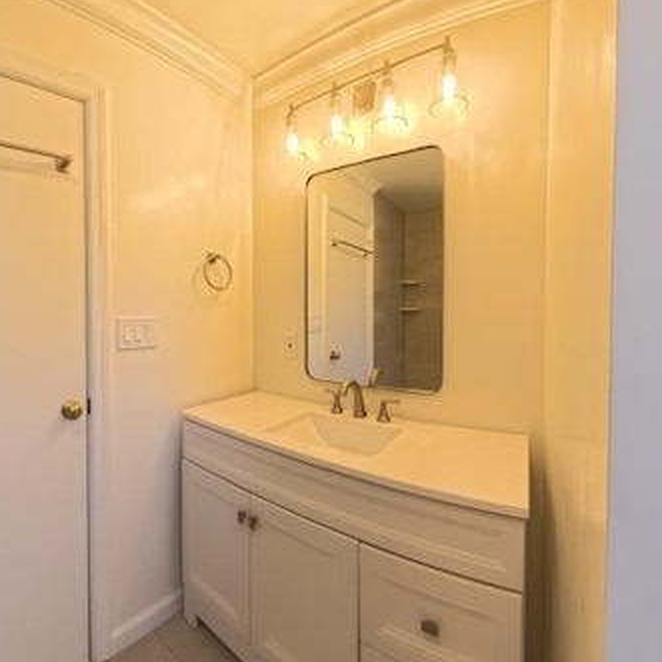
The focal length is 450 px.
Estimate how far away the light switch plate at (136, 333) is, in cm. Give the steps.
Edge pixels: (116, 333), (158, 333)
Actual span ≈ 16.7 cm
Span in pixels = 158 - 116 = 42 px
Distance from the camera = focal length × actual span / span in pixels = 450 × 16.7 / 42 = 178.9 cm
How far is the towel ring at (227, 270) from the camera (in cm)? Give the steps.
Edge pixels: (217, 252), (217, 291)
Actual span ≈ 18.1 cm
Span in pixels = 291 - 252 = 39 px
Distance from the camera = focal length × actual span / span in pixels = 450 × 18.1 / 39 = 208.8 cm
